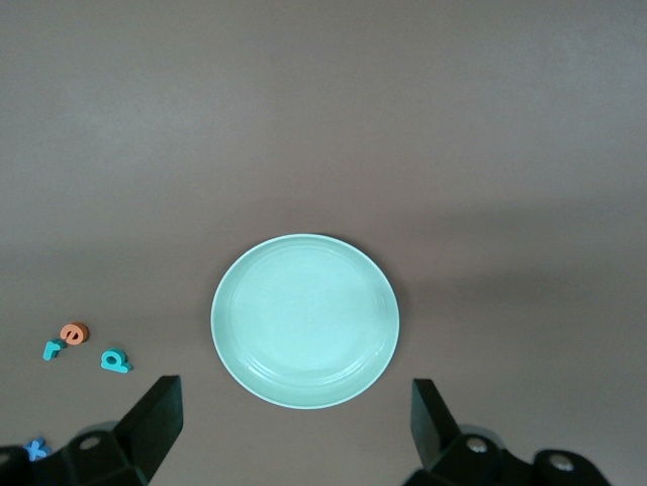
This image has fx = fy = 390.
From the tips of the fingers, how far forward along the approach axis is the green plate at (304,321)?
266 millimetres or so.

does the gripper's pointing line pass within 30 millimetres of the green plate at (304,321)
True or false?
false

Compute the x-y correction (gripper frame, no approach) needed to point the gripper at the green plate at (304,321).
It's 10 millimetres to the left and 56 millimetres down in the gripper's frame.

